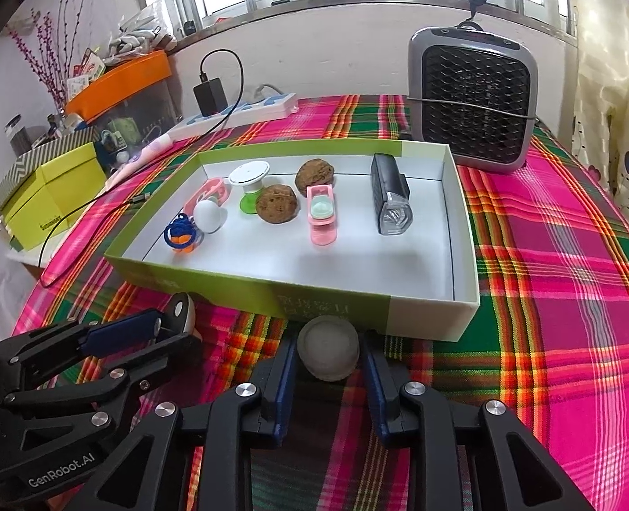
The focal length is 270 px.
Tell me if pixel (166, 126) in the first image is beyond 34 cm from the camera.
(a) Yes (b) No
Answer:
(a)
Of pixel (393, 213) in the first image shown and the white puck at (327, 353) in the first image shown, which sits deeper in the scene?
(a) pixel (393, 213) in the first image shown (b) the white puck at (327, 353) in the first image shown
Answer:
(a)
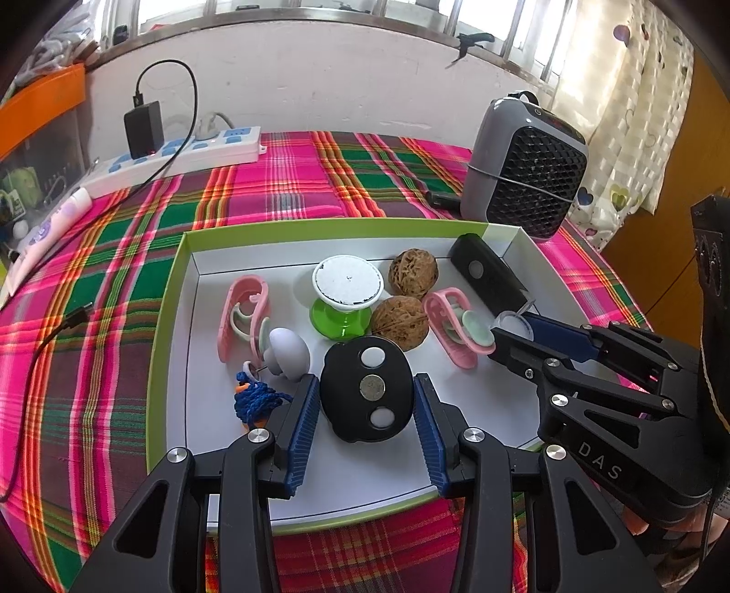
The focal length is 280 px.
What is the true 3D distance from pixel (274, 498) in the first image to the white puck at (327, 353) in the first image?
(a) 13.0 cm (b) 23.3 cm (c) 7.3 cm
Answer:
(c)
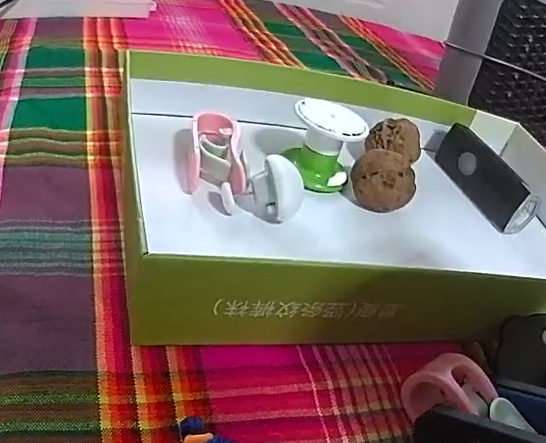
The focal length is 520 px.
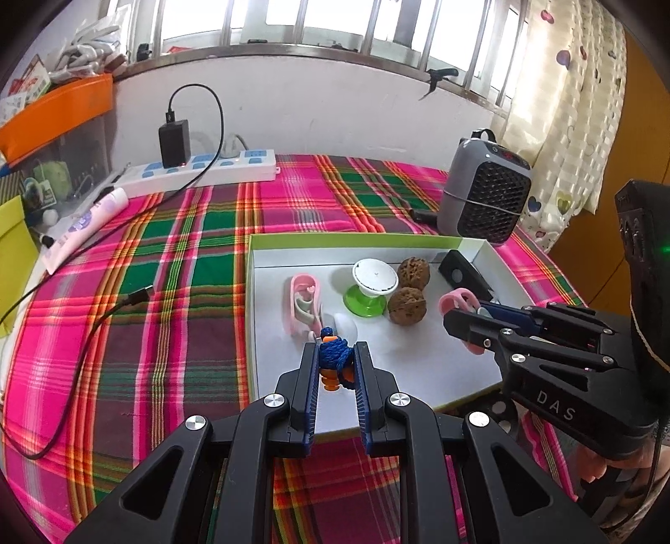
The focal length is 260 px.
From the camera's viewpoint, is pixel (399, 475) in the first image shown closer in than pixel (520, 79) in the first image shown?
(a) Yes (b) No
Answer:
(a)
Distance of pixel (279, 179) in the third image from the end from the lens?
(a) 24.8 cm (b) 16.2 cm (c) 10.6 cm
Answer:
(a)
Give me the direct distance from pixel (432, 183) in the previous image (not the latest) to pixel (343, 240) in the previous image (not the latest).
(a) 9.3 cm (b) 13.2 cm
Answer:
(a)
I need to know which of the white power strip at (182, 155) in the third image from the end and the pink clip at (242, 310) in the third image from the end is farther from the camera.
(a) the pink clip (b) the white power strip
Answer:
(b)
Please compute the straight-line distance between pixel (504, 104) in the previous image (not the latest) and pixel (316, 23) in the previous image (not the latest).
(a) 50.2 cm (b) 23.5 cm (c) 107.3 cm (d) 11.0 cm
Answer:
(b)
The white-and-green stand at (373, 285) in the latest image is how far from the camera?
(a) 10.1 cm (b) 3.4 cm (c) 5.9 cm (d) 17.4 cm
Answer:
(d)
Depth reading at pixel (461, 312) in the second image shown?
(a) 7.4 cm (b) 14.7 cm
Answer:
(b)
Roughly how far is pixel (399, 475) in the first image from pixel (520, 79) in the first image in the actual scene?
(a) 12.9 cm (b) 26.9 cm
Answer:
(b)
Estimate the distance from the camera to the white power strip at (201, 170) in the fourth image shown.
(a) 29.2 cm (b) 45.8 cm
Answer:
(a)
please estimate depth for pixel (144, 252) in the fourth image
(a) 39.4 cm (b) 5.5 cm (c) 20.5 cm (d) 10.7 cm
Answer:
(c)
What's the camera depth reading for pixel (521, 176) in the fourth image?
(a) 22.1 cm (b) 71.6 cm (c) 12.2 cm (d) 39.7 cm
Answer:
(a)
